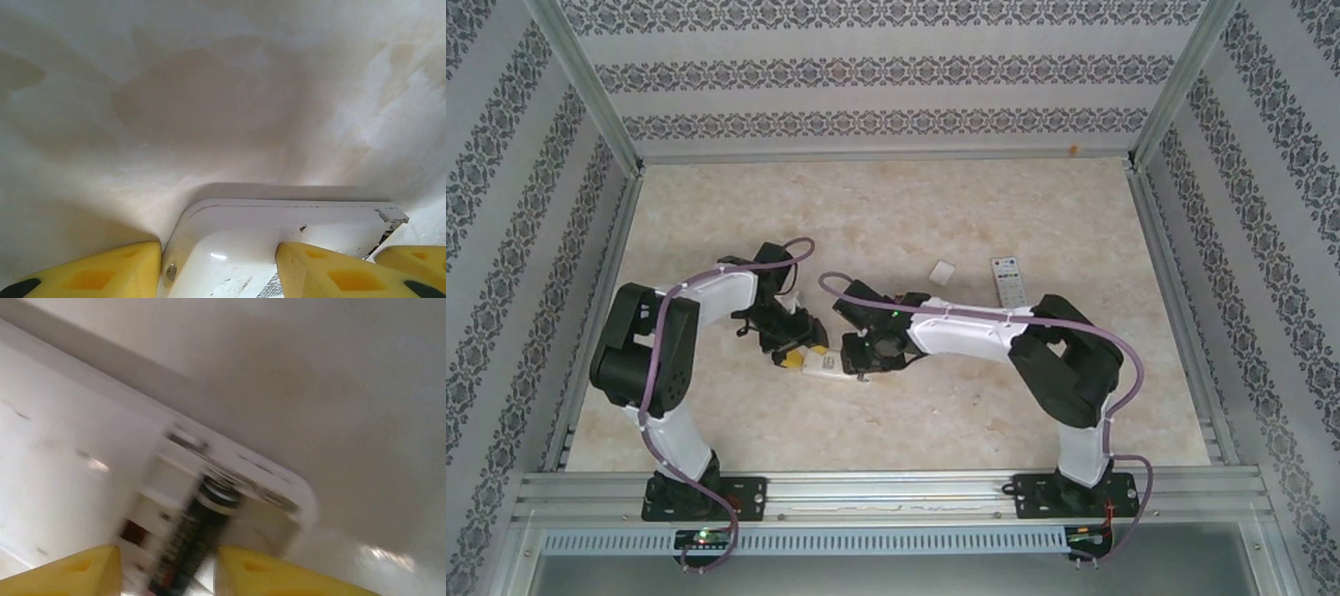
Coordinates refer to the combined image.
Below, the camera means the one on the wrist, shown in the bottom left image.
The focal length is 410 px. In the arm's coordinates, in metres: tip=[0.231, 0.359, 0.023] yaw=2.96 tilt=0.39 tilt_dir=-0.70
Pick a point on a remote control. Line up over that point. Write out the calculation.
Remote control: at (39, 457)
Spot straight below the gripper: (166, 564)
Offset right in the picture ≈ -0.027 m
Offset up in the picture ≈ 0.025 m
Picture right, in the arm's axes = (cos(yaw), sin(yaw)) = (cos(2.96), sin(2.96)) = (-0.984, 0.181)
Picture up, in the arm's axes = (-sin(yaw), cos(yaw)) = (-0.181, -0.984)
Move = offset right * picture right + offset up * picture up = -0.027 * (-0.984, 0.181) + 0.025 * (-0.181, -0.984) = (0.022, -0.029) m
New position = tip + move = (0.231, 0.359) + (0.022, -0.029) = (0.253, 0.330) m
Length of the move = sqrt(0.022^2 + (-0.029)^2) = 0.036 m
Lined up already (within 0.02 m)? 0.036 >= 0.02, so no
